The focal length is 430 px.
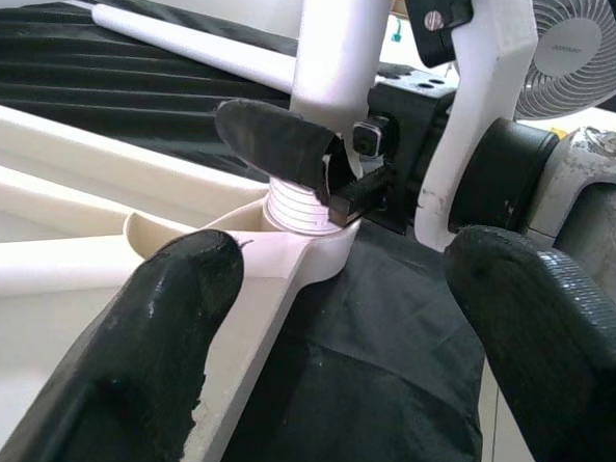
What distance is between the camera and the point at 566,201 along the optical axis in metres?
0.115

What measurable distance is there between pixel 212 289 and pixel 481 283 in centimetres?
5.3

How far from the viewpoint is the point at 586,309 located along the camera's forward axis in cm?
6.2

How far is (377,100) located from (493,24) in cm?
5.1

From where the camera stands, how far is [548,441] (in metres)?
0.067

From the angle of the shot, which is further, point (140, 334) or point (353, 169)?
point (353, 169)

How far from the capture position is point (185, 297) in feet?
0.232

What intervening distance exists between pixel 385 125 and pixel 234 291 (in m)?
0.084

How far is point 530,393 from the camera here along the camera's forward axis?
71 millimetres

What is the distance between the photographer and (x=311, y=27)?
184 millimetres

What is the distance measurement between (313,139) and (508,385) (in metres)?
0.097

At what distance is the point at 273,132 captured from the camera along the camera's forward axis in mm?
155

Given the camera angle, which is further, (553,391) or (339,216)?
(339,216)

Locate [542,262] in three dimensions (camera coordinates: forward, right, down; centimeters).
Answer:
(7.1, 3.9, 0.5)

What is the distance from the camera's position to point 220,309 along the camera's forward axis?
0.294ft

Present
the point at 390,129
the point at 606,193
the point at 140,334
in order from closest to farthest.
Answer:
the point at 140,334
the point at 606,193
the point at 390,129

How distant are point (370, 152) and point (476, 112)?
0.039 meters

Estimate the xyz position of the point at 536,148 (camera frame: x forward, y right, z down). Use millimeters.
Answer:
(123, 66, -24)

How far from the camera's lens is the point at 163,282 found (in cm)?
7.0

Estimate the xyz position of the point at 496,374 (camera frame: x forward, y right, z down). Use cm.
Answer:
(8.1, 3.6, 2.7)

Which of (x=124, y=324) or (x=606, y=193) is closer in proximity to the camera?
(x=124, y=324)

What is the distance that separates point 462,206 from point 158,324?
107mm

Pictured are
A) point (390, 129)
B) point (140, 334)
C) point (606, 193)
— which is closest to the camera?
point (140, 334)
